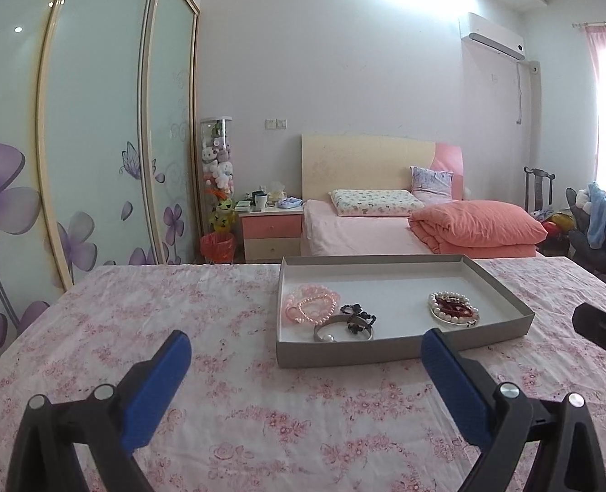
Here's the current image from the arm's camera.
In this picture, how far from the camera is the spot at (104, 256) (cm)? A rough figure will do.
about 98 centimeters
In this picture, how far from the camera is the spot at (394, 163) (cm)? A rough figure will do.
about 220 centimeters
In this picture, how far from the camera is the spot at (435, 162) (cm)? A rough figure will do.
about 221 centimeters
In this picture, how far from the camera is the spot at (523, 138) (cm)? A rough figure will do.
about 224 centimeters
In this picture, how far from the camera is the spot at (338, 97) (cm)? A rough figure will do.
about 207 centimeters
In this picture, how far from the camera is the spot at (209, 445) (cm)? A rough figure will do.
about 17 centimeters
